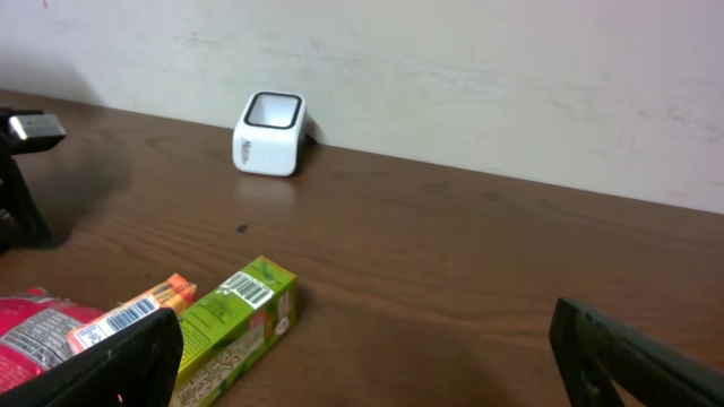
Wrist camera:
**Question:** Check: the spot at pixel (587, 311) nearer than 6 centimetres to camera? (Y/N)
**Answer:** N

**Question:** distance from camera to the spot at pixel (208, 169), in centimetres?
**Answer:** 50.8 centimetres from the camera.

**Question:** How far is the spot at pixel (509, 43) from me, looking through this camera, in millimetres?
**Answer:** Approximately 486 millimetres.

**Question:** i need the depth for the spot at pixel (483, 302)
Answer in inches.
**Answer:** Approximately 13.5 inches.

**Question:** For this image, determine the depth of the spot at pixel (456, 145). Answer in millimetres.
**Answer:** That's 573 millimetres.

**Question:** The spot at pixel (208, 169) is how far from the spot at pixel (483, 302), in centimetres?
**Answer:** Best guess: 39.0 centimetres.

